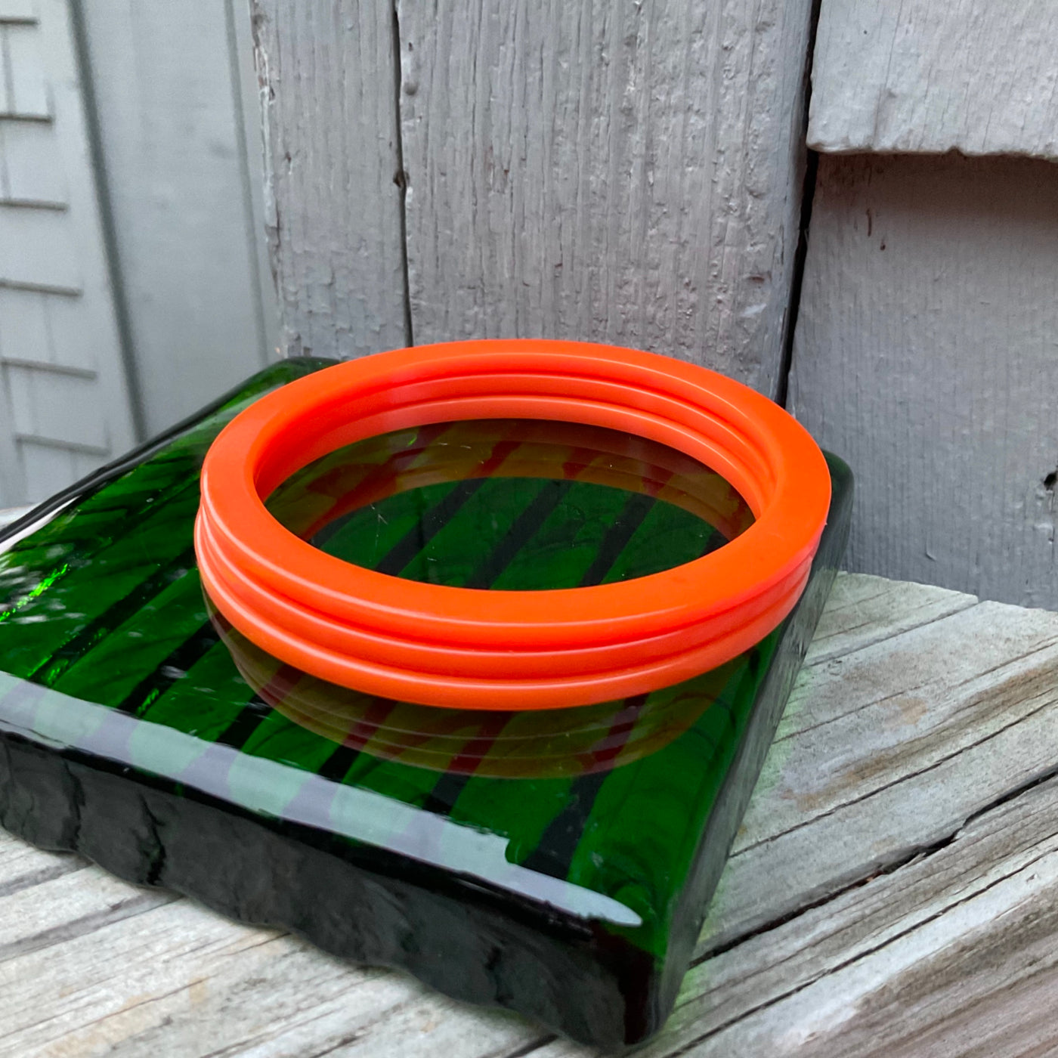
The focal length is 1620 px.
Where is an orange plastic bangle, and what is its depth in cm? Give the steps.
Position in the image: (486, 620)
Edge pixels: (195, 541), (824, 520)
Apparent size = √((824 − 195)² + (541 − 520)²) = 629 px
True size ≈ 7.9 cm
Distance = focal length × true size ÷ apparent size = 1620 × 7.9 ÷ 629 = 20.3 cm
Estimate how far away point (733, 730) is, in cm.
19.6
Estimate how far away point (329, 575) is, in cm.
19.7
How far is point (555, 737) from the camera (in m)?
0.193
